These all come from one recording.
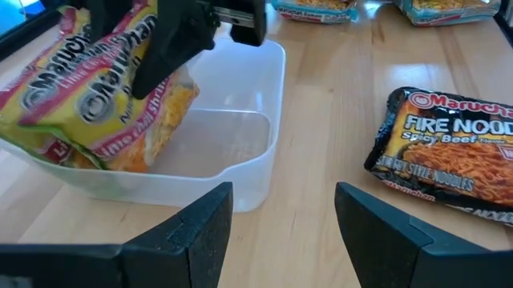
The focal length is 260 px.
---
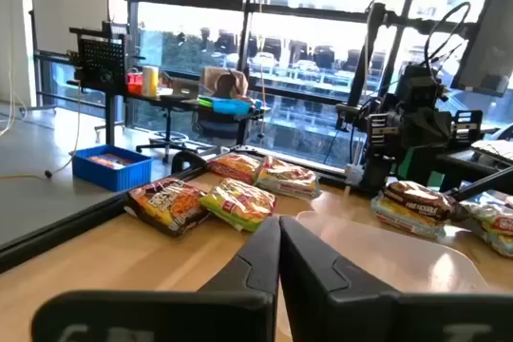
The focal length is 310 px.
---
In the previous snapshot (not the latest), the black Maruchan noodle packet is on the right.
